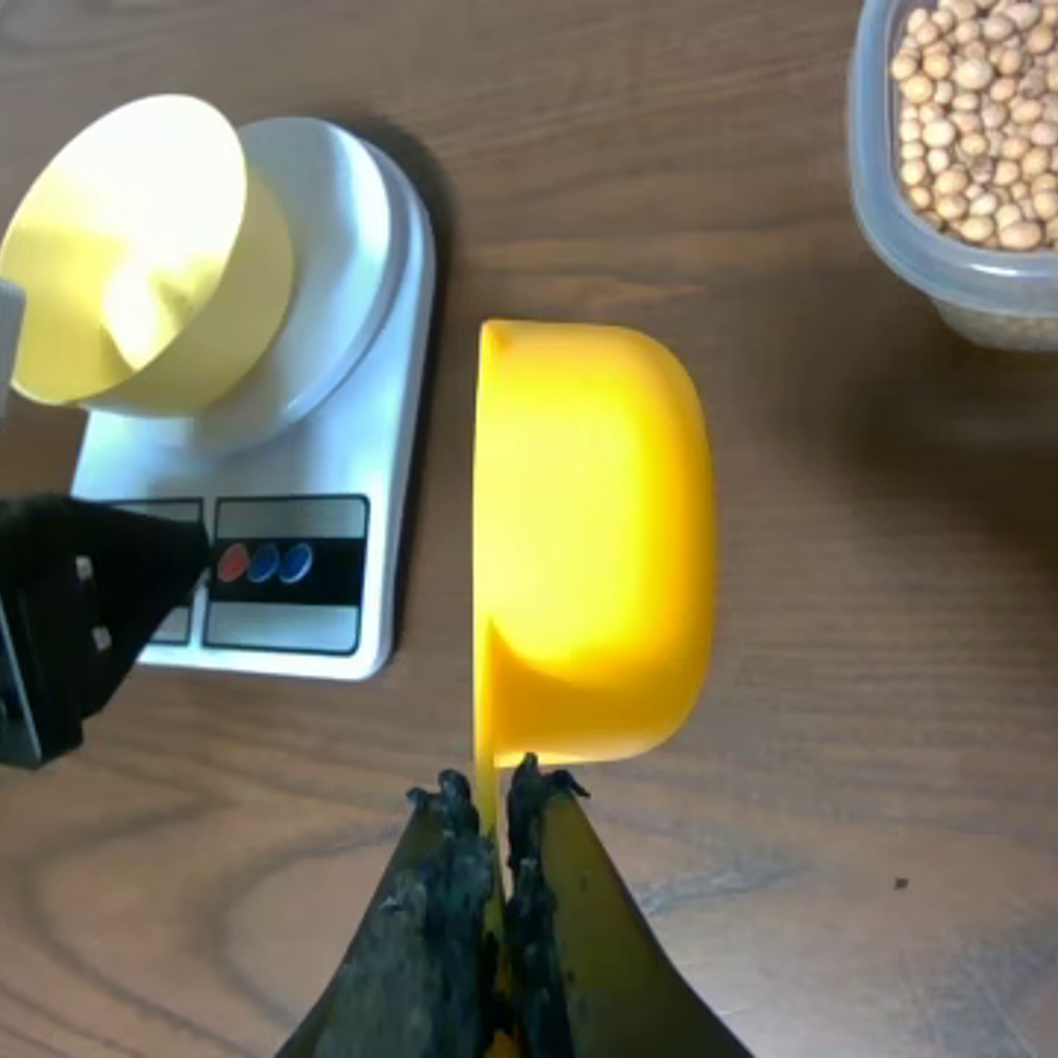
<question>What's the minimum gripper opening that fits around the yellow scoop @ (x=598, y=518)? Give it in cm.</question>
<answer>3 centimetres</answer>
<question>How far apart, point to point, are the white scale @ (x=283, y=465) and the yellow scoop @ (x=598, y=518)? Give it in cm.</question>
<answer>26 centimetres</answer>
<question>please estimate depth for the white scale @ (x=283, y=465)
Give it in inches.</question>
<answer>14 inches</answer>
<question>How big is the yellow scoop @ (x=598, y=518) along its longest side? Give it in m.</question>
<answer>0.05 metres</answer>
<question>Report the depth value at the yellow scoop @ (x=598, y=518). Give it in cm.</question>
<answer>10 centimetres</answer>
